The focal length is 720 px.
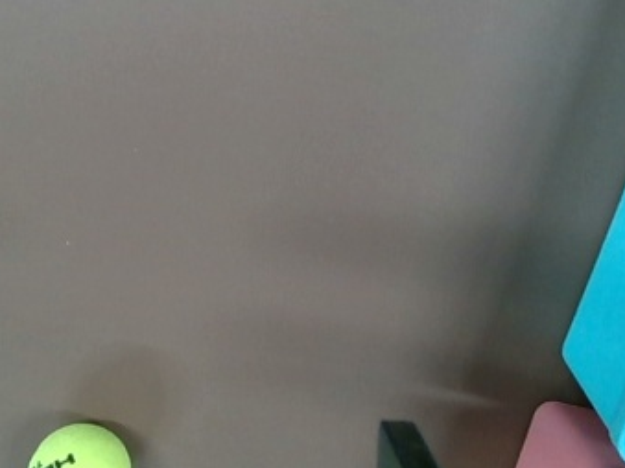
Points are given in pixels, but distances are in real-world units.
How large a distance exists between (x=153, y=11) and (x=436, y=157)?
191 millimetres

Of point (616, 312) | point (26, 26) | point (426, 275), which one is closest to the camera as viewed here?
point (26, 26)

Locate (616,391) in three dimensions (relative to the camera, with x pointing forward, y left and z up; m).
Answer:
(0.408, -0.160, -0.083)

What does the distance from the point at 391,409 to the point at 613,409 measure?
0.136 meters

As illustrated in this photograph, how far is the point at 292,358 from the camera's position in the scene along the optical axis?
47.3 cm

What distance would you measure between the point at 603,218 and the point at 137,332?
0.301m

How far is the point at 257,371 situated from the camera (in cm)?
47.4

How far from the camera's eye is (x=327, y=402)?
0.483 meters

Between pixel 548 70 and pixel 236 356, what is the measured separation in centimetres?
26.1

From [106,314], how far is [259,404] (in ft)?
0.384

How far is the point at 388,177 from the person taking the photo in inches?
17.51

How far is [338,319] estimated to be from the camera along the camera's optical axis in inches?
18.42

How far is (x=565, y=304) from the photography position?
476 millimetres

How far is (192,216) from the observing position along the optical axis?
0.442 meters

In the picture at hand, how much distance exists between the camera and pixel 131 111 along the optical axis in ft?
1.382

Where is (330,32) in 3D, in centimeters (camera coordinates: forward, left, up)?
(41.8, -1.1, 11.9)

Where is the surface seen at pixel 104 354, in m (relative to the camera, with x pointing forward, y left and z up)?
(0.463, 0.137, -0.080)

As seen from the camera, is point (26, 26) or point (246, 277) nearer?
point (26, 26)

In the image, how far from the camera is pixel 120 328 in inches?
18.08

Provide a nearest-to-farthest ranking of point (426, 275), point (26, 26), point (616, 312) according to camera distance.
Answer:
1. point (26, 26)
2. point (616, 312)
3. point (426, 275)

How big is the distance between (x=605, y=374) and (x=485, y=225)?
10.5 cm

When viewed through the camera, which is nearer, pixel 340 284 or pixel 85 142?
pixel 85 142

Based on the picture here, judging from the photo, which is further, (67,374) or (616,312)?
(67,374)
